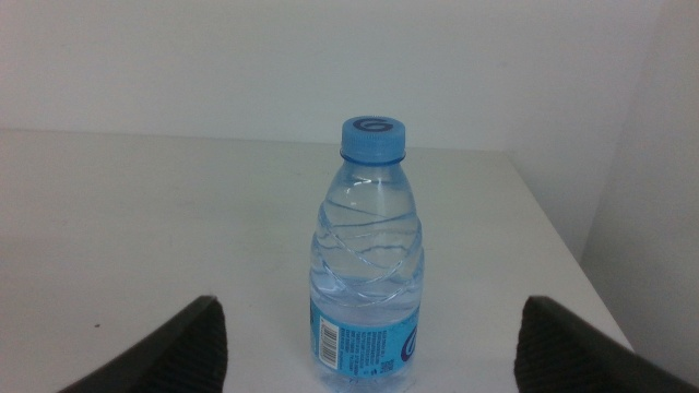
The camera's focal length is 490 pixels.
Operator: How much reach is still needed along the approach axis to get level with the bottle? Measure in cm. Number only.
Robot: 11.7
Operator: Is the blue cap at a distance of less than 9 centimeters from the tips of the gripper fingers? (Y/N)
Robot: N
